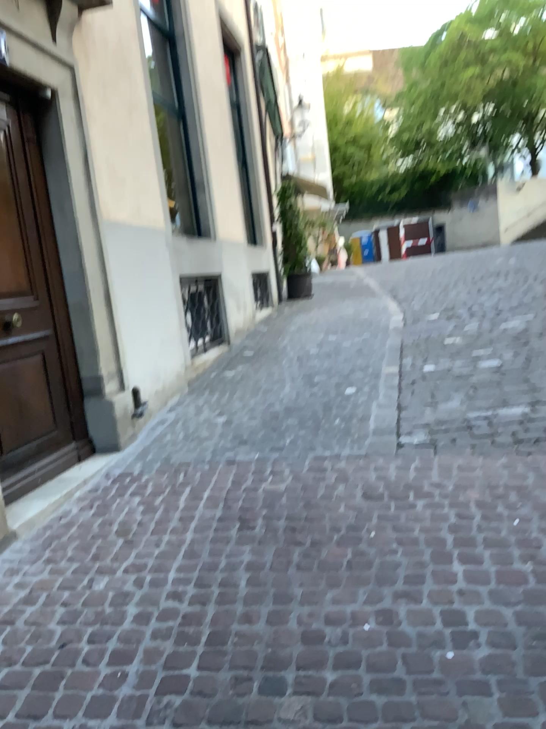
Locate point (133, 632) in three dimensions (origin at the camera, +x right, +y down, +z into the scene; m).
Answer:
(-0.48, 0.95, 2.10)

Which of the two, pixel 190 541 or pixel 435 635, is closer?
pixel 435 635

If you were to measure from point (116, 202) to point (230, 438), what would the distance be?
190 cm

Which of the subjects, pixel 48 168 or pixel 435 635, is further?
pixel 48 168

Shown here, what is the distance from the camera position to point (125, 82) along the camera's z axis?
4512 mm

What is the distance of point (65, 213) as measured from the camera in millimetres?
3877

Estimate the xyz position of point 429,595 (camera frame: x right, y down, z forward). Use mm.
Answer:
(538, 813, 2072)

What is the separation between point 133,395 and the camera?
4.34 metres

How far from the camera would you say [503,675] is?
168 cm

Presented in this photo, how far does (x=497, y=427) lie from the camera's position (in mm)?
3510

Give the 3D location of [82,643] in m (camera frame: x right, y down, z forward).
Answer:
(-0.64, 0.97, 2.06)

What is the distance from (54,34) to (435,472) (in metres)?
3.43

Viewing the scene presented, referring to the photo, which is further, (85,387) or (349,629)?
(85,387)

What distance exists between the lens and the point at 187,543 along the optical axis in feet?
8.75

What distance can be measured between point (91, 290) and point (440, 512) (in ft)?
8.62

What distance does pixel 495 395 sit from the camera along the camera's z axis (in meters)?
4.04

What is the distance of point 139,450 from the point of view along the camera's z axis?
156 inches

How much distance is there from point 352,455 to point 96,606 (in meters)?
1.65

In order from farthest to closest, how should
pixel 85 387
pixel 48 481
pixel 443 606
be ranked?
pixel 85 387
pixel 48 481
pixel 443 606

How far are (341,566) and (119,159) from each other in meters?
3.40

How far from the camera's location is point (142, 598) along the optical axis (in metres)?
2.29

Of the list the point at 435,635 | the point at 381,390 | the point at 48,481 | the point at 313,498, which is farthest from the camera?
the point at 381,390

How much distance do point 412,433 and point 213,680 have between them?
2143 millimetres
